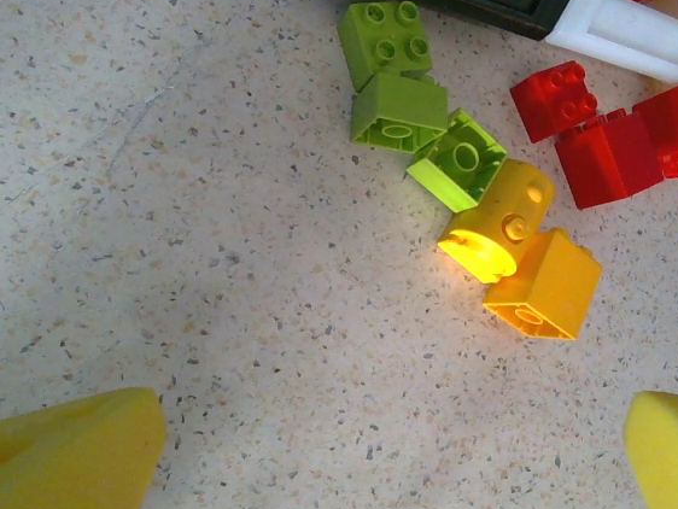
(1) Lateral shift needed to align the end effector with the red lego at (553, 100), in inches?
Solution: Right: 3.1 inches
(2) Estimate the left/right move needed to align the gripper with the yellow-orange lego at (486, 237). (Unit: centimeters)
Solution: Right: 3.9 centimeters
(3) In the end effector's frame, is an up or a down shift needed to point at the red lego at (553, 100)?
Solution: Up
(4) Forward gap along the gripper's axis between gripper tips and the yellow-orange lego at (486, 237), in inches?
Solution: 4.3 inches
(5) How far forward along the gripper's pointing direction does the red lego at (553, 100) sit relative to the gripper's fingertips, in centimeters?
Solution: 17.3 centimeters
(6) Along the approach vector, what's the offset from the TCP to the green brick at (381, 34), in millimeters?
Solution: 149 millimeters
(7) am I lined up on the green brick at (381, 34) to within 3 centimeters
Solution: No
